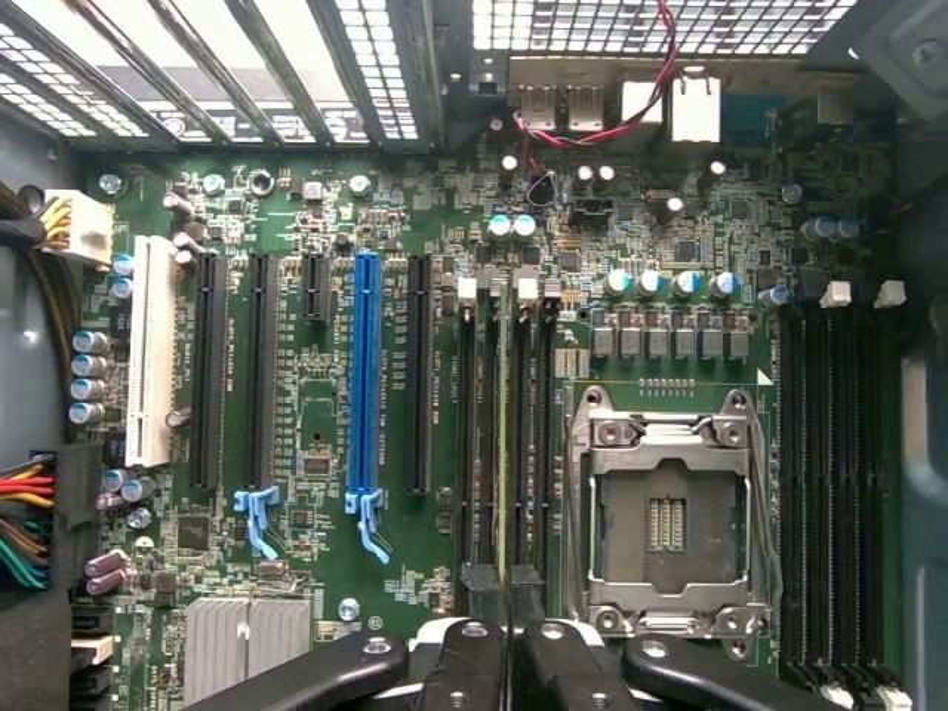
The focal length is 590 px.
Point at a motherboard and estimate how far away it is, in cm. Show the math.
Pixel: (393, 376)
Edge pixels: (80, 436), (896, 401)
Apparent size = √((896 − 80)² + (436 − 401)²) = 817 px
Real size ≈ 32.2 cm
Distance = focal length × real size ÷ apparent size = 590 × 32.2 ÷ 817 = 23.3 cm
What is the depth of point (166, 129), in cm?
21.7
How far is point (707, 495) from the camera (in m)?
0.22
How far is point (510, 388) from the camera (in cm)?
22.6
